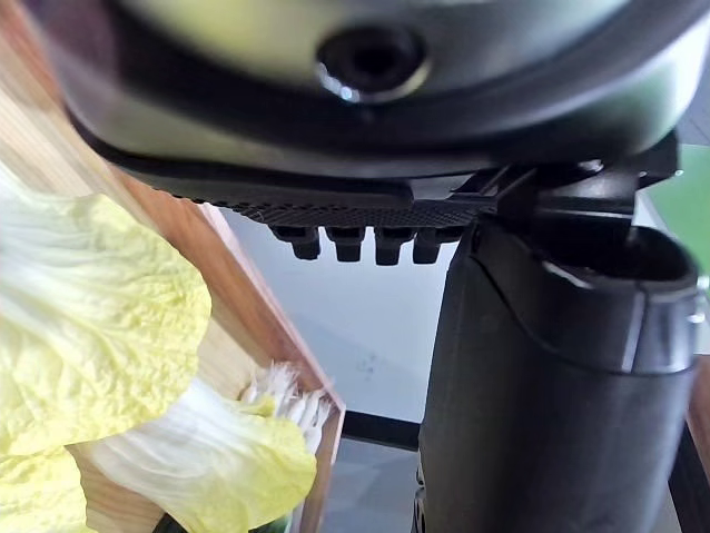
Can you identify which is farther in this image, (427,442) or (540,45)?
(427,442)

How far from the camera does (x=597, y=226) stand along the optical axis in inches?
1.97

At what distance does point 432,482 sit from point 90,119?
0.298 ft

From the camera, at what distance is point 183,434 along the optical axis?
0.22 metres

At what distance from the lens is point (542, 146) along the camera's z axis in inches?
1.77

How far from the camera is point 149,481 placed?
0.20 metres

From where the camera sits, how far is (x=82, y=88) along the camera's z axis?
0.152ft

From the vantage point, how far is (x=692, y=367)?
0.04m

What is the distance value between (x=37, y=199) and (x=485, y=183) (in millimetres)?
185

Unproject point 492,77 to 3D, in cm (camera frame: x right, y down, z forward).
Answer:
(1.6, -2.2, 4.0)

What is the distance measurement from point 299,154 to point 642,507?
0.221ft

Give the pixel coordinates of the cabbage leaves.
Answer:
(99, 335)

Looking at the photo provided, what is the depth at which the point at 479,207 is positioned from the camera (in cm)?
7.0

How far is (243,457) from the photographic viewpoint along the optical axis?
23.0 centimetres

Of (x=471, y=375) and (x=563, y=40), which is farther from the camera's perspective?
(x=471, y=375)

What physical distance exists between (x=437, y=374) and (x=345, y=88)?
0.198ft

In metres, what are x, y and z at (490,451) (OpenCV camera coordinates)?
(0.022, 0.029, 0.050)

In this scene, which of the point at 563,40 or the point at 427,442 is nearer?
the point at 563,40
